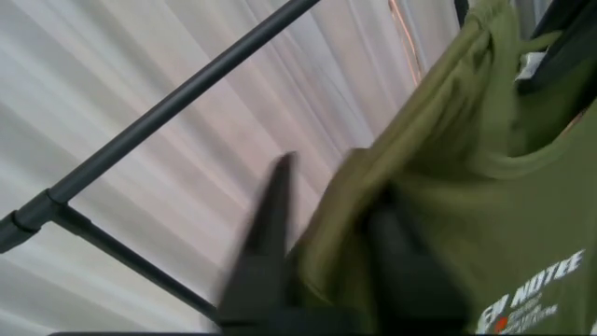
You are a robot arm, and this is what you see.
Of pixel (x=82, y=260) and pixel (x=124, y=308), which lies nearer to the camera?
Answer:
pixel (x=82, y=260)
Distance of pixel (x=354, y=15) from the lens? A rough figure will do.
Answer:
119 cm
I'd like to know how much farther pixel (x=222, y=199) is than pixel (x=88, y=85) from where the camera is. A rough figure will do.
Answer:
37 cm
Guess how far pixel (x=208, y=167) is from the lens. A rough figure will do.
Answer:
114 cm
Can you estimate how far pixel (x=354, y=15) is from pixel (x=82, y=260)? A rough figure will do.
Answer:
132 cm
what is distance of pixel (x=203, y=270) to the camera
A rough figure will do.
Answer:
128 cm
